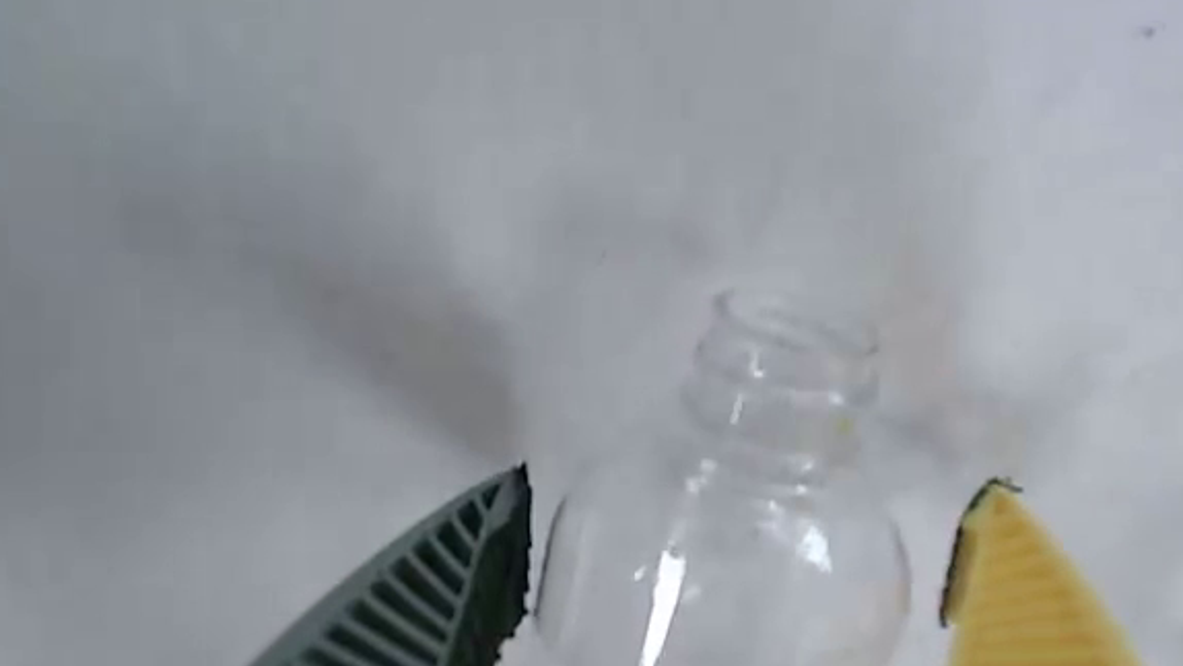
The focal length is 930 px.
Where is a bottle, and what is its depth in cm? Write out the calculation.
Position in the image: (722, 598)
Opposite edges: (548, 555), (906, 610)
Span in pixels = sqrt((906 - 548)^2 + (610 - 555)^2) = 362 px
Real span ≈ 5.3 cm
Depth = focal length * real span / span in pixels = 930 * 5.3 / 362 = 13.6 cm
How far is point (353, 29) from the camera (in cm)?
10.6
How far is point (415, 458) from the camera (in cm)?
12.6
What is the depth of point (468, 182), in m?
0.112
